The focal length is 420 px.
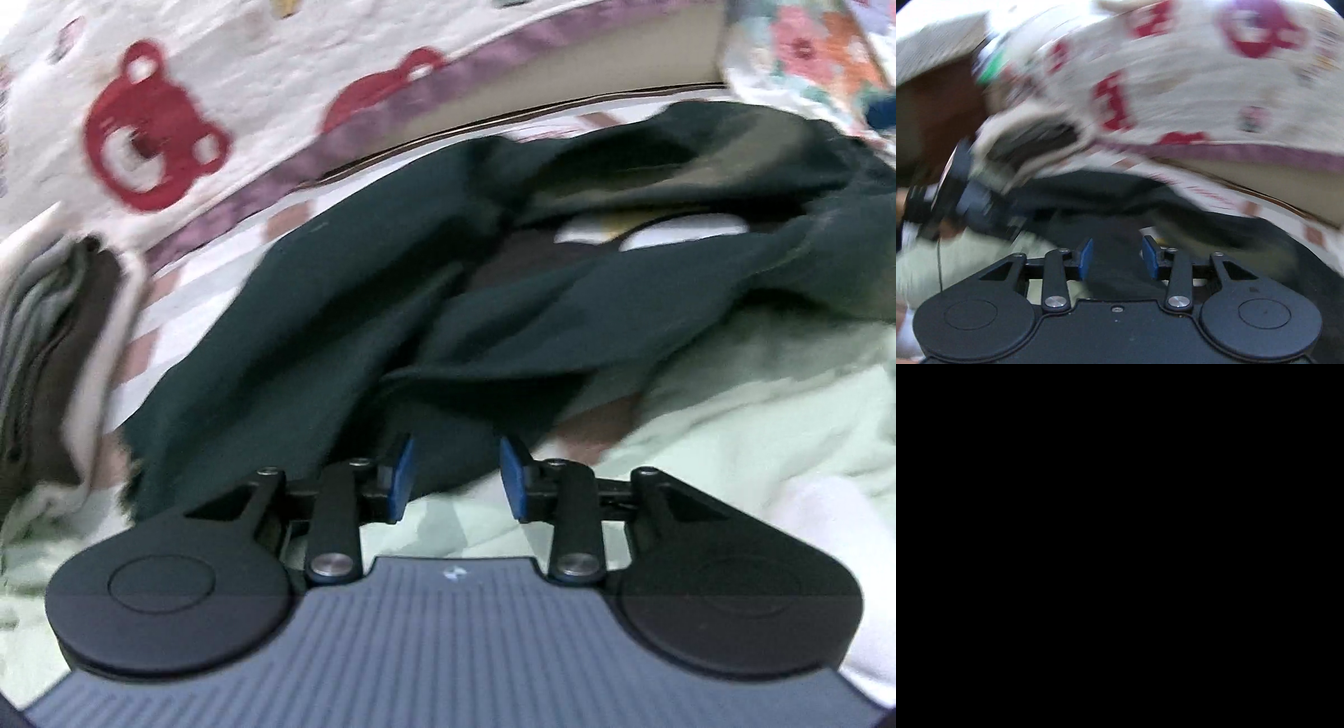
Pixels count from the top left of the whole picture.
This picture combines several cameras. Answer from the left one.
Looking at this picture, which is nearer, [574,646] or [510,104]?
[574,646]

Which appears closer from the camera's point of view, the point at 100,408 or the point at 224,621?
the point at 224,621

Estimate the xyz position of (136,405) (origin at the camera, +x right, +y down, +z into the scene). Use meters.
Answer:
(-0.327, 0.059, 0.343)

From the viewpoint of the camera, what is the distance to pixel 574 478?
0.093 m

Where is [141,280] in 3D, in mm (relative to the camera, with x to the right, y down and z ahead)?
(-427, -93, 454)

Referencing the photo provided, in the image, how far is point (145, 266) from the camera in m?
0.483

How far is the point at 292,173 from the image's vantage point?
0.488 meters

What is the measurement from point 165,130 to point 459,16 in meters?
0.402

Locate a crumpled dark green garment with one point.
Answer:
(392, 292)

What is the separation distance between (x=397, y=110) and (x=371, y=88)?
4.4 centimetres

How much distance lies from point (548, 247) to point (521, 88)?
31.7cm

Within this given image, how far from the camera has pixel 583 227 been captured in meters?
0.306

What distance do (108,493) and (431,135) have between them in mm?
554

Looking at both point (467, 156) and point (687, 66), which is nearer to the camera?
point (467, 156)

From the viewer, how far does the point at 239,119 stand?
0.426 meters

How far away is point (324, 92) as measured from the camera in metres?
0.432

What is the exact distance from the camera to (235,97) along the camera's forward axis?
406mm

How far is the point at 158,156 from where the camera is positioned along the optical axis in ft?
1.379
